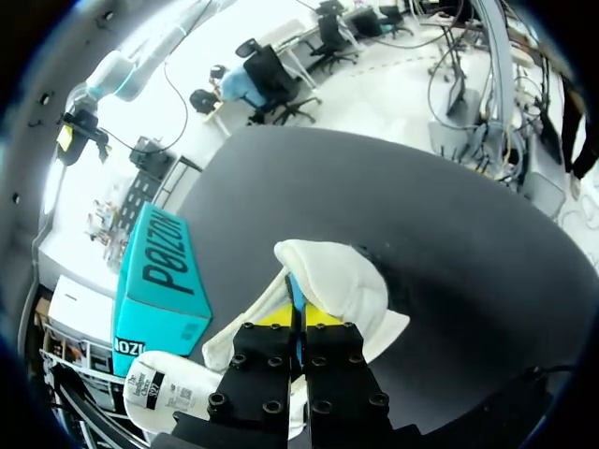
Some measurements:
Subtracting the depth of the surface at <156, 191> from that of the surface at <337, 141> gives -1.7 m.
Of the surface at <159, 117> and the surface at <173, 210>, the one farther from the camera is the surface at <173, 210>.
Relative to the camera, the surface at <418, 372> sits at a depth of 0.1 m.
